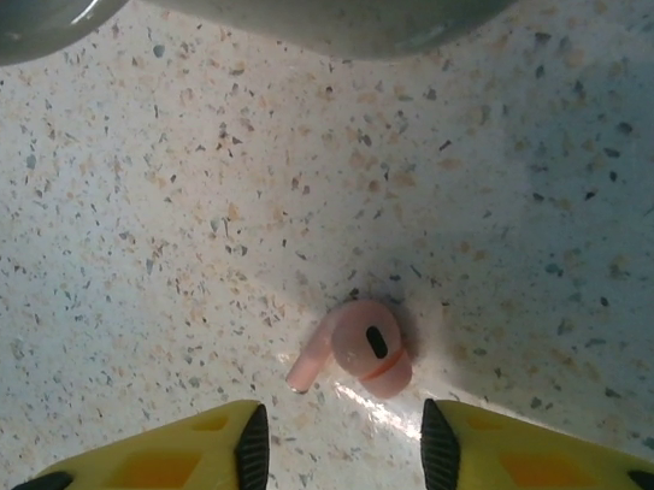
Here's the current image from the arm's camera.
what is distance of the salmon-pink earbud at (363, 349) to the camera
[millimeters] ~94 millimeters
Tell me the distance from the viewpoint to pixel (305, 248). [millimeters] ~111 millimeters
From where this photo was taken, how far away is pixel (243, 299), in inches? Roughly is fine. ~5 inches
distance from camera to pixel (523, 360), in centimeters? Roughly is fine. ~9 centimeters
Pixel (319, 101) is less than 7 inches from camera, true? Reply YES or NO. YES
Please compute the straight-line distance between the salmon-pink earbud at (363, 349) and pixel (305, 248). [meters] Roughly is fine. ~0.03 meters
